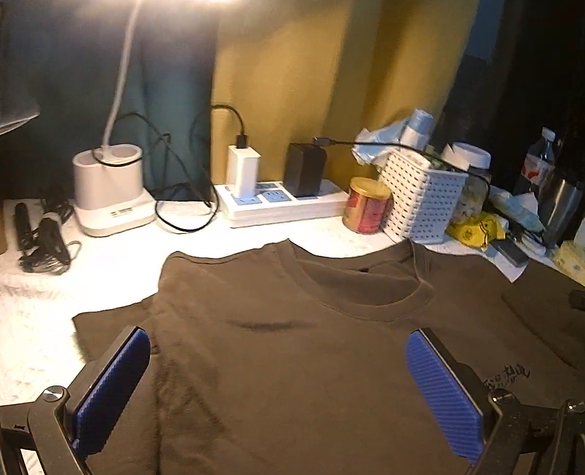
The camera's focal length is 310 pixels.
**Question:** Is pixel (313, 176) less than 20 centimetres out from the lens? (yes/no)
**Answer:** No.

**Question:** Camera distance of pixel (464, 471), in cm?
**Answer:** 15 centimetres.

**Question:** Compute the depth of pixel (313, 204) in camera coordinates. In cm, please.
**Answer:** 41 centimetres.

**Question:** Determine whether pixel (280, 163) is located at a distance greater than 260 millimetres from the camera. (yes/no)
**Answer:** Yes.

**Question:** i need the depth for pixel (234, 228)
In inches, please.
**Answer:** 14 inches.

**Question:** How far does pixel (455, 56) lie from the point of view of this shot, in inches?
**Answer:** 13 inches.

